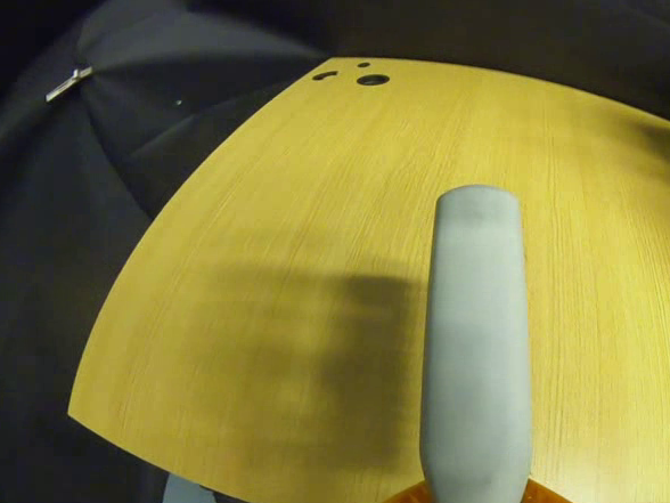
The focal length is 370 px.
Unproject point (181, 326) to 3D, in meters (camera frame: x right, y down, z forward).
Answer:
(-0.139, 0.064, 0.295)

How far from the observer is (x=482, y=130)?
405mm

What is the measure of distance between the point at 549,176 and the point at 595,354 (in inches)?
9.04

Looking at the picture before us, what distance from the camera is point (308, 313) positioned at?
0.279m

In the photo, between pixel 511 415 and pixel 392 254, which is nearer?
pixel 511 415

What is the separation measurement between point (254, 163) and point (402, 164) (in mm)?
173

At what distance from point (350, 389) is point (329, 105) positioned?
0.425m

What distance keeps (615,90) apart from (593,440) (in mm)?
633

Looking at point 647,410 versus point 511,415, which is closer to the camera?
point 511,415

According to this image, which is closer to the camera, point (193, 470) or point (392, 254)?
point (193, 470)

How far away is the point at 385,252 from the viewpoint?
30.2 cm

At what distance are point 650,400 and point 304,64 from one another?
2.586ft

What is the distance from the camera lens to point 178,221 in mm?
381

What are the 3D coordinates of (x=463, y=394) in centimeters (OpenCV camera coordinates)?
(3.4, 4.5, 9.0)

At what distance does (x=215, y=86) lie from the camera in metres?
0.624

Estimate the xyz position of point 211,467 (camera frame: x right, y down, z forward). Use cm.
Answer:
(-10.8, 16.4, 21.7)

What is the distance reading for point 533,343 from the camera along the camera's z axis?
22.7cm

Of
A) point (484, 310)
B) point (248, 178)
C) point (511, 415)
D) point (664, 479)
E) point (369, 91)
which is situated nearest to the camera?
point (511, 415)

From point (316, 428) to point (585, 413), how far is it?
19.2 cm

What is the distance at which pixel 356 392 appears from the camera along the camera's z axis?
0.232 meters

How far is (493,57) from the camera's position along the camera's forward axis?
1.673 feet

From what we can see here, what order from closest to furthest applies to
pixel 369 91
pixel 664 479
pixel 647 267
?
pixel 664 479 → pixel 647 267 → pixel 369 91

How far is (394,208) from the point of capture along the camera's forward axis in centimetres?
33.4
